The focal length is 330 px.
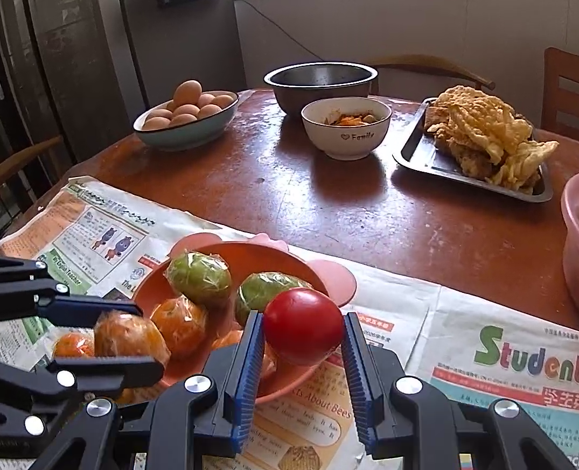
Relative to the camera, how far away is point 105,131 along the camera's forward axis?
908 mm

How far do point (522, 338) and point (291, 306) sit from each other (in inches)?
7.44

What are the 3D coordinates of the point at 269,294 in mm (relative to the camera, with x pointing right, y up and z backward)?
(-13, -38, -209)

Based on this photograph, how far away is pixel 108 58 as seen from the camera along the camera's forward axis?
0.706m

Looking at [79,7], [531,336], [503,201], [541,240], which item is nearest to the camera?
[531,336]

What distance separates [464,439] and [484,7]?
1254 mm

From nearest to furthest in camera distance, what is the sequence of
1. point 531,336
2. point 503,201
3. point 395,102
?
point 531,336 < point 503,201 < point 395,102

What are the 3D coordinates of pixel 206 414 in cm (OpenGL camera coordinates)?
(-2.1, -4.4, -7.2)

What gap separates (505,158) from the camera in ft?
1.079

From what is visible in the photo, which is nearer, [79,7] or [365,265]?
[365,265]

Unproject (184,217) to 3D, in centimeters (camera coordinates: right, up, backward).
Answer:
(-11.3, 1.9, -34.2)

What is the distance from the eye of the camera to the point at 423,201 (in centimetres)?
33.4

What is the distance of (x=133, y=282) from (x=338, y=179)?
0.250m

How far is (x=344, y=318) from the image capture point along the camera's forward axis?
0.116 metres

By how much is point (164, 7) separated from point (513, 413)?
111.6cm

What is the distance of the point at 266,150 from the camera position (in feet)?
1.510

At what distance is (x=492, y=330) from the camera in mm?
200

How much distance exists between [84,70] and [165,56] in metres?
0.263

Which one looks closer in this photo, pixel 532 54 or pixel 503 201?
pixel 503 201

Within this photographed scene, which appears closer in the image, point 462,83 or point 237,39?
point 462,83

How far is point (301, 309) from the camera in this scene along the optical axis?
11.2 centimetres

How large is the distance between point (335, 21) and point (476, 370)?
1.223m

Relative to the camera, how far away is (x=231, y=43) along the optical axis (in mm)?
1133
